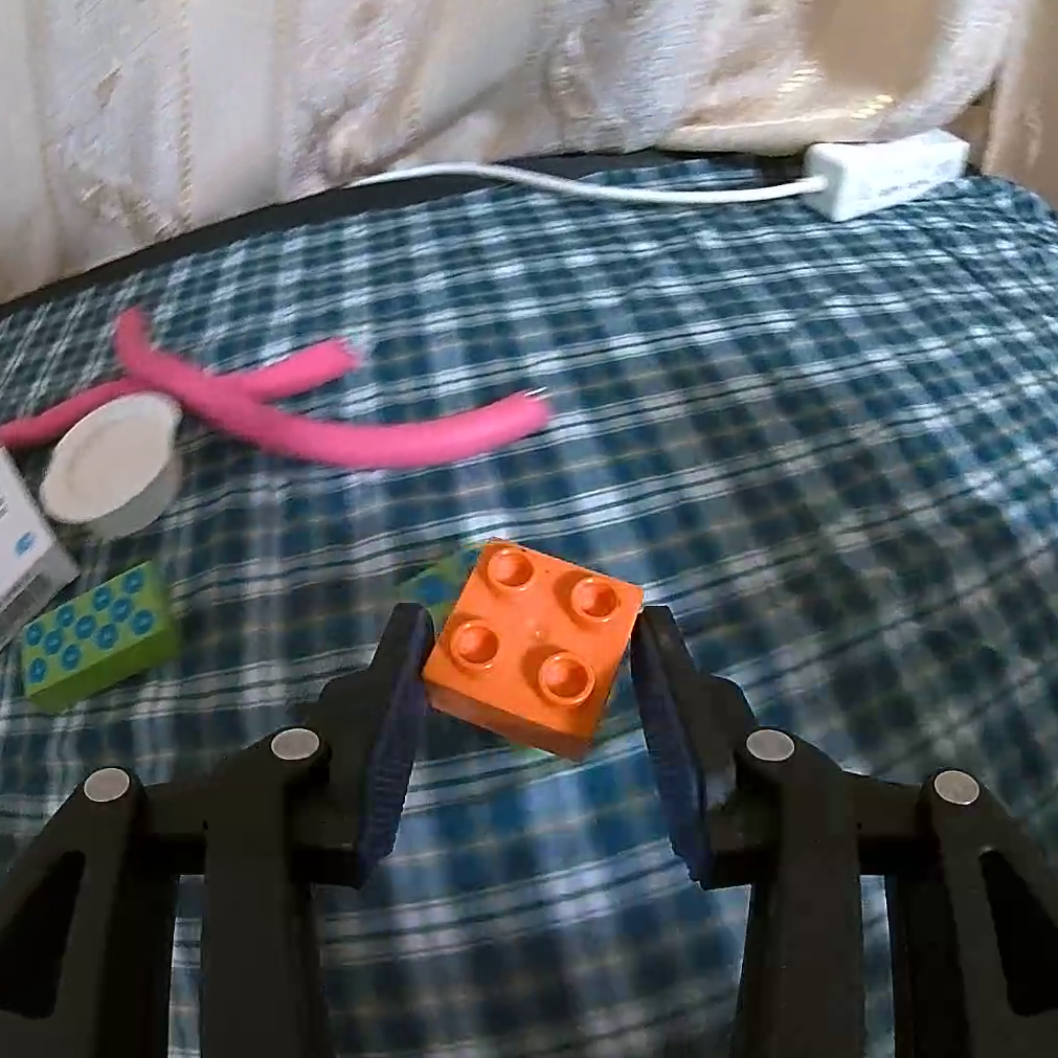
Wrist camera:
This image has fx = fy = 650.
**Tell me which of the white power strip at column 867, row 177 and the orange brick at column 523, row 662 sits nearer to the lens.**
The orange brick

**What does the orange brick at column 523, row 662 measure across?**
3.1 centimetres

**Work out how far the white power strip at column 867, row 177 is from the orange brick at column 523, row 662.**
38.4 centimetres

